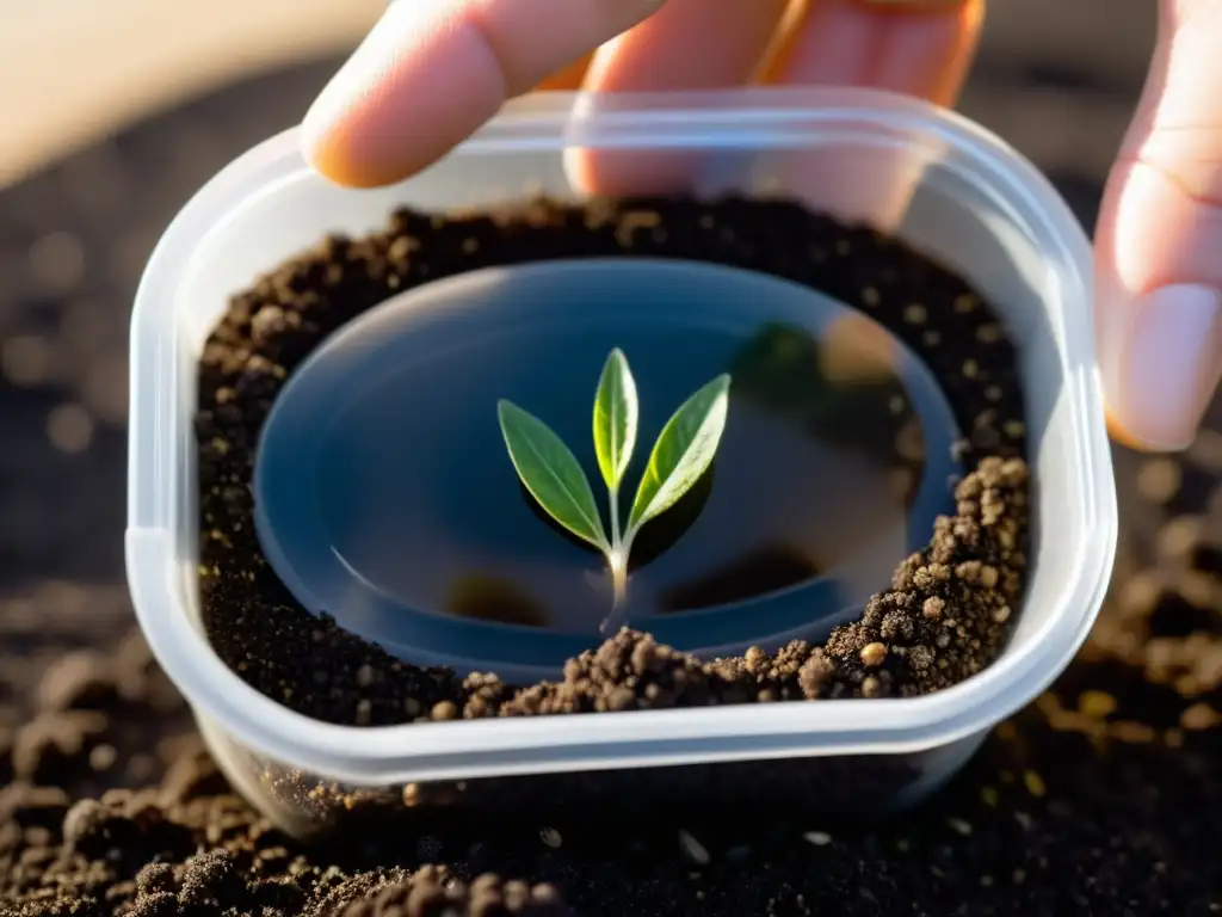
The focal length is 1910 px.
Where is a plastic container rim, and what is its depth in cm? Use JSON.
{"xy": [640, 727], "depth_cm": 21.3}
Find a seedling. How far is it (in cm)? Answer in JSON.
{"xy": [613, 462], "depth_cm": 23.7}
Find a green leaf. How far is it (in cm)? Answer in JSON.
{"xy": [682, 453], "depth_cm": 23.8}
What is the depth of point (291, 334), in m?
0.256
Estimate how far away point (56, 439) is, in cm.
31.9
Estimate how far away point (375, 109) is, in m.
0.239
